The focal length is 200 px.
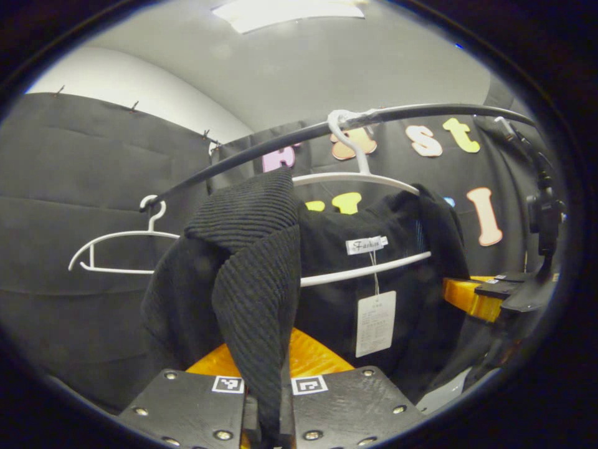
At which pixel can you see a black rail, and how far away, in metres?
(255,149), 0.249 metres

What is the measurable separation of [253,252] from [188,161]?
4.181 feet

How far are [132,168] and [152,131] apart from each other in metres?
0.369

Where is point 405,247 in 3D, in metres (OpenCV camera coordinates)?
(0.128, 0.031, 0.213)

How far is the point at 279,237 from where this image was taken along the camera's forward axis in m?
0.104

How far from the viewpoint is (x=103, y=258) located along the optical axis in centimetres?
48.7

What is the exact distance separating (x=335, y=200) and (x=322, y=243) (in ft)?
2.349

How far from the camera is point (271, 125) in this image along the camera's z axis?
275.8cm

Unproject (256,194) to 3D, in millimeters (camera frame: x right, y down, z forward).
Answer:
(-26, -21, 118)

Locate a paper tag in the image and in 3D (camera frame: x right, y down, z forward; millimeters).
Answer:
[375, 323], at (98, 133, 202)

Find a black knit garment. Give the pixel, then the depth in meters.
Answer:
(343, 293), 0.199 meters

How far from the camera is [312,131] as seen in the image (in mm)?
221

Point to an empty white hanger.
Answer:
[119, 249]

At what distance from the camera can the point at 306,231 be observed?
20.3cm

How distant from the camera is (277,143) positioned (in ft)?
0.782

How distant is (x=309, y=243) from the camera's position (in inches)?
7.92

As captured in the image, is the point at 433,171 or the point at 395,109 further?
the point at 433,171

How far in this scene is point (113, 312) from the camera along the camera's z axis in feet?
1.473

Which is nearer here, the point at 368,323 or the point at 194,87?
the point at 368,323

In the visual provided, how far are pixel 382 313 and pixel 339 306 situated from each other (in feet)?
0.204

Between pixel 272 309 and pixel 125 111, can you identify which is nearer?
pixel 272 309
